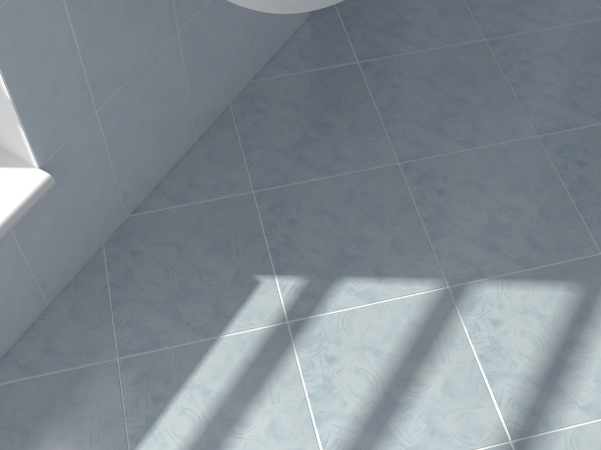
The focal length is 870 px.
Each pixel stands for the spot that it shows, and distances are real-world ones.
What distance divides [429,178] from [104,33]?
78 cm

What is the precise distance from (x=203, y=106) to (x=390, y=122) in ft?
1.42

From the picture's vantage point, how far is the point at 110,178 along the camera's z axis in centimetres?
174

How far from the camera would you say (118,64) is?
1.59m

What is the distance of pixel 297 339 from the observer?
5.56ft

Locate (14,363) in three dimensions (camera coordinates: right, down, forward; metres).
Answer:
(-0.55, 0.26, 1.67)

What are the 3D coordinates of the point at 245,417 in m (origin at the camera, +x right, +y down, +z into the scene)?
(-0.10, 0.35, 1.60)

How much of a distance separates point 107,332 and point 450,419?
674 mm

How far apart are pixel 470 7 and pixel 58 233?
4.02ft

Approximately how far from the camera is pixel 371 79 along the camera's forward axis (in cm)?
210

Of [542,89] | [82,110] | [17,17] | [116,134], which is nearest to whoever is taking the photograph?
[17,17]

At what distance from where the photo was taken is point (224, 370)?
5.44 feet

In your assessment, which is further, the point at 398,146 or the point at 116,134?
the point at 398,146

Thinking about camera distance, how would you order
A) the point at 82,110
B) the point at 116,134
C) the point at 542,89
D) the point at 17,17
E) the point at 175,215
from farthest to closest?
the point at 542,89 → the point at 175,215 → the point at 116,134 → the point at 82,110 → the point at 17,17

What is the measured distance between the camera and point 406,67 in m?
2.12

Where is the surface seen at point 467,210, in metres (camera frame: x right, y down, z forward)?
(0.36, -0.03, 1.87)

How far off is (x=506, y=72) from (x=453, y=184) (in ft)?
1.26

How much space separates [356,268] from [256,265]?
0.68ft

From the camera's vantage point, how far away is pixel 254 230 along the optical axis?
184cm

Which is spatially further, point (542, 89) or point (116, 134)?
point (542, 89)

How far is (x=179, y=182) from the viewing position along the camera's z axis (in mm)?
1921

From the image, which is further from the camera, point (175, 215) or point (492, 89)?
point (492, 89)

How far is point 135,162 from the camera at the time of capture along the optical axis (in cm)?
179
